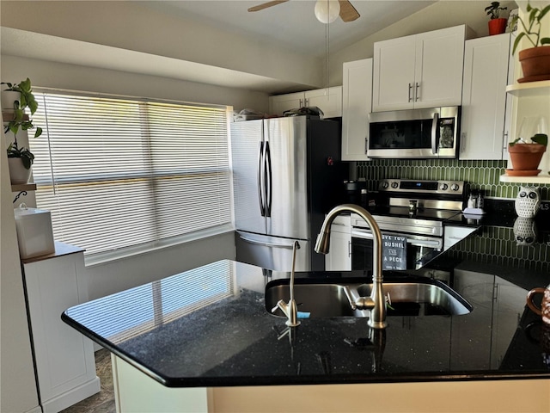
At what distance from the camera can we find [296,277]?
173 cm

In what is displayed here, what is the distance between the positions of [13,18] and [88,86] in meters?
0.89

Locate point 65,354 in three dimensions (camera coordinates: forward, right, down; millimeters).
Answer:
(2328, -1285, 905)

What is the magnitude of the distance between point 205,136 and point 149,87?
29.8 inches

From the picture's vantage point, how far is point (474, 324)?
122 cm

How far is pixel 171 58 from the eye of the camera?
281cm

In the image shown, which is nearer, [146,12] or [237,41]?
[146,12]

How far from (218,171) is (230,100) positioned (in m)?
0.78

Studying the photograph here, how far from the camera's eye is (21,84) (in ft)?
6.93

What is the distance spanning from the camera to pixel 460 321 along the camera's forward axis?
49.2 inches

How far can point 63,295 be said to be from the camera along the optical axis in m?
2.32

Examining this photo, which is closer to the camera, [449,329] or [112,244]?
[449,329]

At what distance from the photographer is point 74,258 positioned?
7.77 feet

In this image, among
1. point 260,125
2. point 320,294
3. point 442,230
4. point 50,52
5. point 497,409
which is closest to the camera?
point 497,409

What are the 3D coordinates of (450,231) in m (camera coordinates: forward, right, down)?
(2.99, 1.39, 0.20)

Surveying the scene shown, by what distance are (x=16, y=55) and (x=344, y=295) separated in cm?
264

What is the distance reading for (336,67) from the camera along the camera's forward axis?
420cm

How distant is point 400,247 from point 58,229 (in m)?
2.73

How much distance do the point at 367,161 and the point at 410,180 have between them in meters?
0.50

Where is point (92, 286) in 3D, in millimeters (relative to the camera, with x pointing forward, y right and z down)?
(3051, -1470, 640)

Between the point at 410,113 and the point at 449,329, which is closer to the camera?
the point at 449,329

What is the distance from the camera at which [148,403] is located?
1321 mm

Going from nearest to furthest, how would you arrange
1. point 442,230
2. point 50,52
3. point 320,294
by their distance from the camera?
1. point 320,294
2. point 50,52
3. point 442,230
